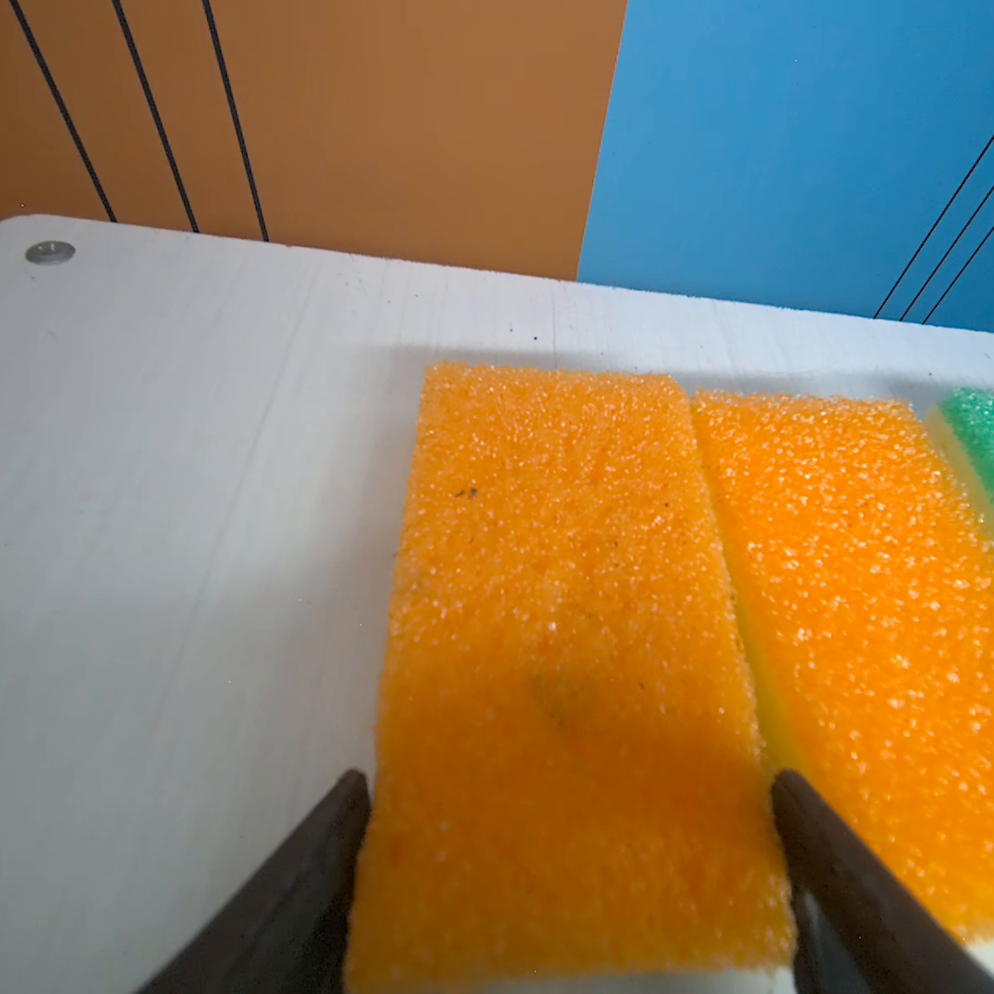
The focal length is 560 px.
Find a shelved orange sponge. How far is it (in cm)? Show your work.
Location: (552, 560)
Endpoints: (381, 682), (745, 653)
Apparent size = sqrt((745 - 381)**2 + (682 - 653)**2) = 365 px
Physical size ~ 6.5 cm
Depth = focal length * physical size / apparent size = 560 * 6.5 / 365 = 10.0 cm
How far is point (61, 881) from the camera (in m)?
0.087
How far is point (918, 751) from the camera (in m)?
0.101
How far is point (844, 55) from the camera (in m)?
0.353
